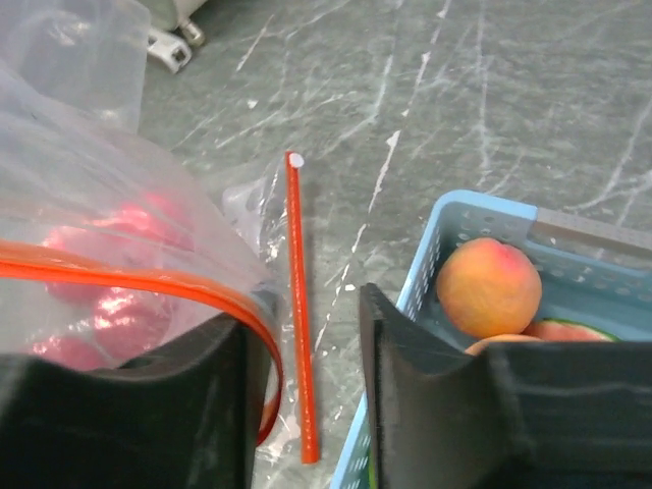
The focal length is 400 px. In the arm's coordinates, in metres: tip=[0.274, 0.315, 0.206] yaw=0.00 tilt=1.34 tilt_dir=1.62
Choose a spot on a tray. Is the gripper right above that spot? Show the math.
Tray: pixel (603, 294)
Where the gripper would land: (381, 367)
Offset right in the picture ≈ 0.171 m
Offset up in the picture ≈ 0.046 m
Picture right, in the arm's axes = (cos(yaw), sin(yaw)) = (cos(0.00), sin(0.00)) = (1.000, 0.000)
Picture up, in the arm's axes = (-sin(yaw), cos(yaw)) = (0.000, 1.000)
Move = offset right × picture right + offset up × picture up = 0.171 × (1.000, 0.000) + 0.046 × (0.000, 1.000) = (0.171, 0.046) m
Goal = tip + move = (0.274, 0.315) + (0.171, 0.046) = (0.445, 0.361) m
Distance to move = √(0.171² + 0.046²) = 0.177 m
Lined up (within 0.02 m)? 0.177 ≥ 0.02, so no
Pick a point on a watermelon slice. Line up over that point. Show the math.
Watermelon slice: pixel (551, 328)
Where the gripper would land: (381, 367)
Offset right in the picture ≈ 0.123 m
Offset up in the picture ≈ 0.018 m
Picture right, in the arm's axes = (cos(yaw), sin(yaw)) = (cos(0.00), sin(0.00)) = (1.000, 0.000)
Picture up, in the arm's axes = (-sin(yaw), cos(yaw)) = (0.000, 1.000)
Move = offset right × picture right + offset up × picture up = 0.123 × (1.000, 0.000) + 0.018 × (0.000, 1.000) = (0.123, 0.018) m
Goal = tip + move = (0.274, 0.315) + (0.123, 0.018) = (0.397, 0.333) m
Distance to move = √(0.123² + 0.018²) = 0.124 m
Lined up already (within 0.02 m)? 0.124 ≥ 0.02, so no
